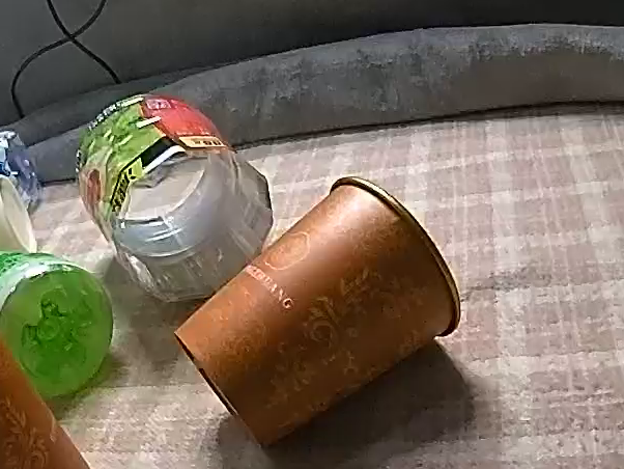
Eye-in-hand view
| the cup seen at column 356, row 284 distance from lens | 20 centimeters |
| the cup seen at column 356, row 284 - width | 6 centimeters |
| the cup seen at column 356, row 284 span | 9 centimeters |
